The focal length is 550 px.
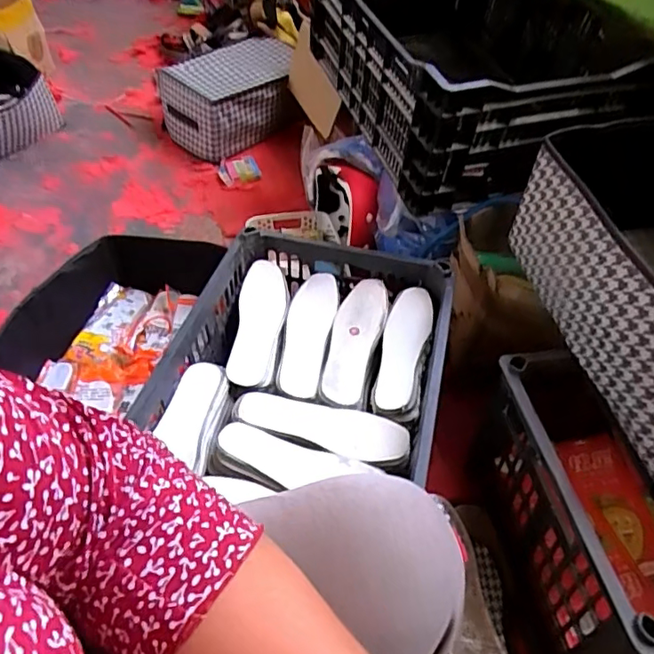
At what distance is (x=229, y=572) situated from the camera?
0.300 m

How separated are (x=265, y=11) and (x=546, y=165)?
4.061ft

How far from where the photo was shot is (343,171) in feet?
3.836

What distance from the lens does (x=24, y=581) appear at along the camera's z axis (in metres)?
0.250

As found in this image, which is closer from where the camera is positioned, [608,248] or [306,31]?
[608,248]

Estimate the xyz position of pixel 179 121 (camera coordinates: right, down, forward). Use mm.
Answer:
(-440, -612, 1604)

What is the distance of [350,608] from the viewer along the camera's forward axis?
0.364 meters

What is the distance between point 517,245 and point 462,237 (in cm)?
11.3

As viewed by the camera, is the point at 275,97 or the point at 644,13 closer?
the point at 644,13

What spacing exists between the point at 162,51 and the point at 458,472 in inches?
87.82

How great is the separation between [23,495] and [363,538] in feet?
0.661

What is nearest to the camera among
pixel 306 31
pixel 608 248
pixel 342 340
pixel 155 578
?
pixel 155 578

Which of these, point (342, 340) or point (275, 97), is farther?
point (275, 97)

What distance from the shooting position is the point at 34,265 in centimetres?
128.4

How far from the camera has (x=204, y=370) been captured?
29.50 inches

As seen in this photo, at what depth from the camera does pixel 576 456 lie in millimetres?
848

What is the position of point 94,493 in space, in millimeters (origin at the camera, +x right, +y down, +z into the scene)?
(-120, 86, 285)

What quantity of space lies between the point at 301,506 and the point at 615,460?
2.089 ft

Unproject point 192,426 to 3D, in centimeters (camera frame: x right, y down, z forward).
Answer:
(-17.1, 12.6, 70.2)

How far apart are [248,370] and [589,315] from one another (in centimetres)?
54.0

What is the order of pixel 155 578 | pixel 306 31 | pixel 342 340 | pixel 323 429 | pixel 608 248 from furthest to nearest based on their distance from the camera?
pixel 306 31 → pixel 342 340 → pixel 323 429 → pixel 608 248 → pixel 155 578

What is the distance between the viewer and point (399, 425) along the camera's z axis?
0.708 metres

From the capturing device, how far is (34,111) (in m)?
1.694
